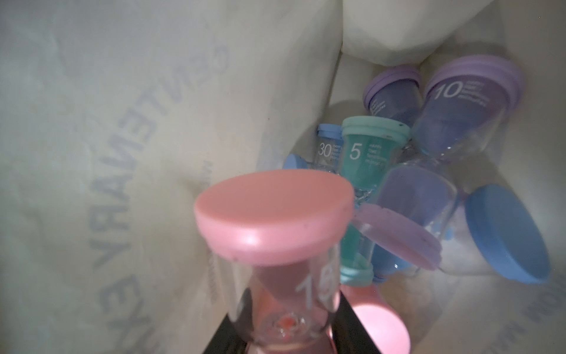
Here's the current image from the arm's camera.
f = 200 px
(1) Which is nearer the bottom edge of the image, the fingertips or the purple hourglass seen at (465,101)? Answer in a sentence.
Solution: The fingertips are closer to the bottom edge than the purple hourglass seen at (465,101).
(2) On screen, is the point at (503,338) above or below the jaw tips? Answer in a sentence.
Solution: The point at (503,338) appears below the jaw tips in the camera image.
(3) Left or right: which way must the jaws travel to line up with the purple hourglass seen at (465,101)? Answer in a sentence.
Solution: For the purple hourglass seen at (465,101), it's right.
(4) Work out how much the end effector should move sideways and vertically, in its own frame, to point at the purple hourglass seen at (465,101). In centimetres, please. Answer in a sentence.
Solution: It's 9.7 centimeters to the right and 7.6 centimeters up.
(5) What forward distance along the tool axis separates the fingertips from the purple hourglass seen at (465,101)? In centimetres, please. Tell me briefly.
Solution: Estimated 5.2 centimeters.
